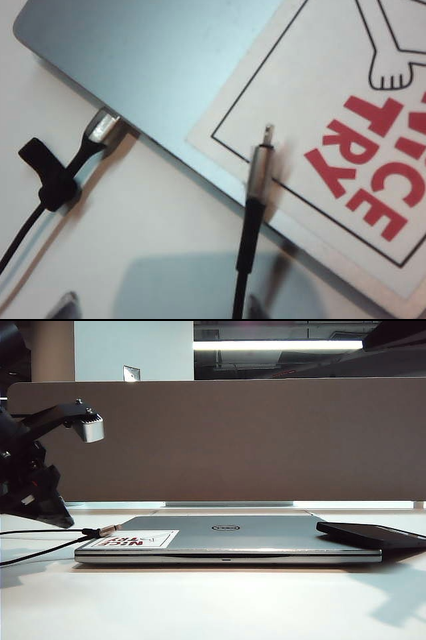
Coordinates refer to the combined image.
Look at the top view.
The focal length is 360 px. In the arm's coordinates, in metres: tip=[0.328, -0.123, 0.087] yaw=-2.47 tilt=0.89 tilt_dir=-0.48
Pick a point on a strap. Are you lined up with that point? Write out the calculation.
Strap: pixel (51, 174)
Going straight down, the gripper lands at: (234, 301)
Gap right in the picture ≈ -0.093 m
Gap up in the picture ≈ 0.057 m
Picture right, in the arm's axes = (cos(yaw), sin(yaw)) = (cos(-2.47), sin(-2.47)) = (-0.783, -0.622)
Picture up, in the arm's axes = (-sin(yaw), cos(yaw)) = (0.622, -0.783)
Move = gap right × picture right + gap up × picture up = -0.093 × (-0.783, -0.622) + 0.057 × (0.622, -0.783) = (0.108, 0.013) m
New position = tip + move = (0.328, -0.123) + (0.108, 0.013) = (0.436, -0.110) m
Distance to move = √(0.108² + 0.013²) = 0.109 m
Lined up (within 0.02 m)? 0.109 ≥ 0.02, so no
